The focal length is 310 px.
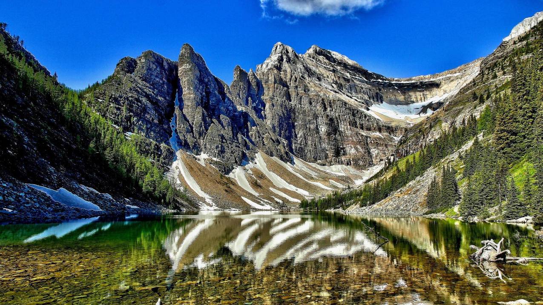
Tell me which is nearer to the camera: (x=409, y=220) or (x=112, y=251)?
(x=112, y=251)

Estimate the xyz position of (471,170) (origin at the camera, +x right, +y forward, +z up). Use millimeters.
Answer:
(50449, 78062, -4518)

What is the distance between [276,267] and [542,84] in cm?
7688

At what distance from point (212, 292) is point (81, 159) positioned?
3157 inches

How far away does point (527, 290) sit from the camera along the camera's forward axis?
13625 mm

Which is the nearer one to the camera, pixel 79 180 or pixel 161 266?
pixel 161 266

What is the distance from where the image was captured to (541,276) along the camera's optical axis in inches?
628

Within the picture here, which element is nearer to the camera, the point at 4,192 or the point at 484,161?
the point at 4,192

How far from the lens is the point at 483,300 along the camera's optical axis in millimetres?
12492

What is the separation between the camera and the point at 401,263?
21.5m

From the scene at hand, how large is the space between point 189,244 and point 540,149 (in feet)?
186

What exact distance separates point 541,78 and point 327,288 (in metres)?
82.4

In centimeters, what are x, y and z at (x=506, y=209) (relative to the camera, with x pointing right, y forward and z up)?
(3863, 5088, -939)

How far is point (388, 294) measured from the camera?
14062 millimetres

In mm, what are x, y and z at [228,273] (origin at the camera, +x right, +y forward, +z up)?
(-2566, 18625, -7289)

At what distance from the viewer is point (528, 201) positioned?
46.5 meters

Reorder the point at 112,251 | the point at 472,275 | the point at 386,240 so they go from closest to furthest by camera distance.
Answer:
the point at 472,275 → the point at 112,251 → the point at 386,240

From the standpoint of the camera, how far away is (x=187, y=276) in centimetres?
1741

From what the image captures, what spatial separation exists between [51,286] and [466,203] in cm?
7134

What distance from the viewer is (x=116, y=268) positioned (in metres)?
18.6

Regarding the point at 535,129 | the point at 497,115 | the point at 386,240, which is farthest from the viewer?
the point at 497,115

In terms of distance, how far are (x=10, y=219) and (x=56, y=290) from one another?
39.5 meters

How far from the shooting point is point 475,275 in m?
17.1
